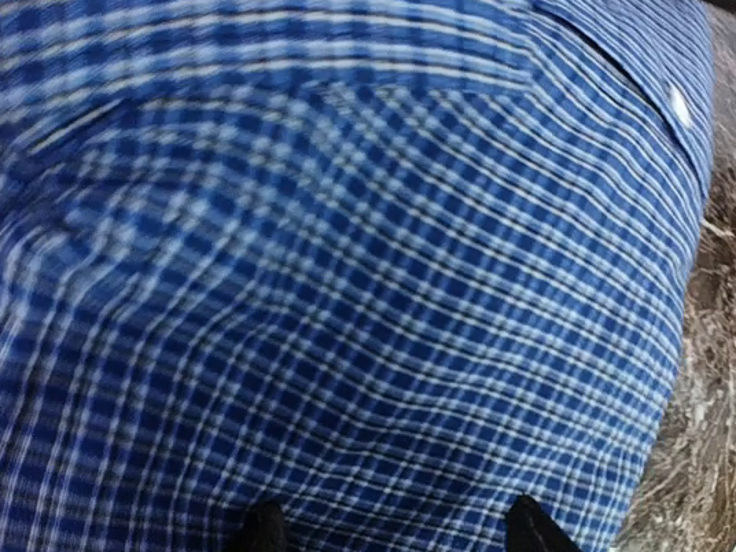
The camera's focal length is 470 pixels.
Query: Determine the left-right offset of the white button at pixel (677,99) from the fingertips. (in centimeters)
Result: right 9.3 cm
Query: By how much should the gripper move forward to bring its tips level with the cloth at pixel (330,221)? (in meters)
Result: ~0.028 m
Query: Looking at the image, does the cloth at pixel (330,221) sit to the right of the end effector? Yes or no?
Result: no
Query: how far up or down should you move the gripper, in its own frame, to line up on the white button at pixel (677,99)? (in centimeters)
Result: up 8.7 cm
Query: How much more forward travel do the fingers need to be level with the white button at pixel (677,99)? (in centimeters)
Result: ~7.7 cm
